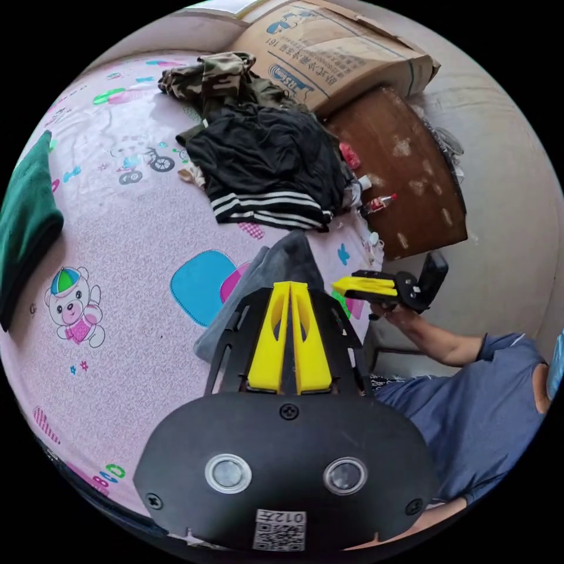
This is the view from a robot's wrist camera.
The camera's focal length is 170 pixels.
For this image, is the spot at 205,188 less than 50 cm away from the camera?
yes

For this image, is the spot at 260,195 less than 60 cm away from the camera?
yes

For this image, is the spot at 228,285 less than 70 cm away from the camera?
yes

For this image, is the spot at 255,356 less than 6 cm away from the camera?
no

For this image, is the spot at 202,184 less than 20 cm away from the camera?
no

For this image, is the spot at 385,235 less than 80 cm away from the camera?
no

